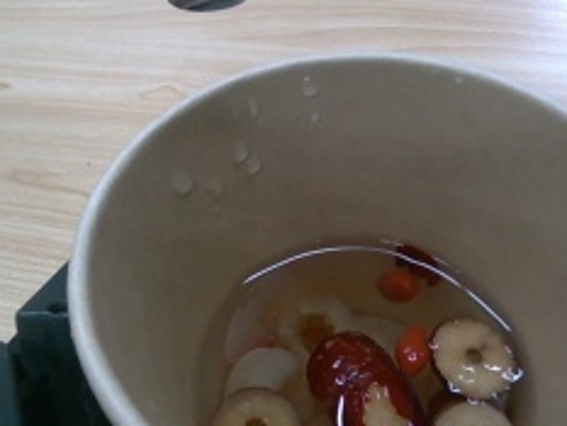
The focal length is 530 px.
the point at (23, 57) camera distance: 26 centimeters
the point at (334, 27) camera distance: 26 centimeters
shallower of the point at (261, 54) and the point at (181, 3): The point at (261, 54)
